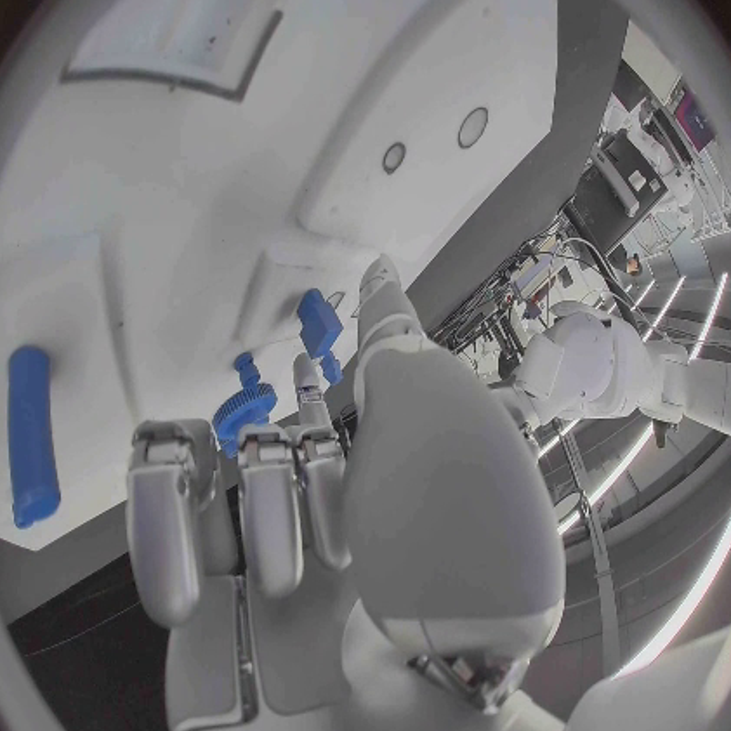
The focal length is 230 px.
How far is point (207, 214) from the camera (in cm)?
6.0
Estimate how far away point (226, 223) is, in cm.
6.8
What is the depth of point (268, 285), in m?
0.100
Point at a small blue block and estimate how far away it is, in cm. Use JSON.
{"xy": [322, 325], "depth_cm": 11.7}
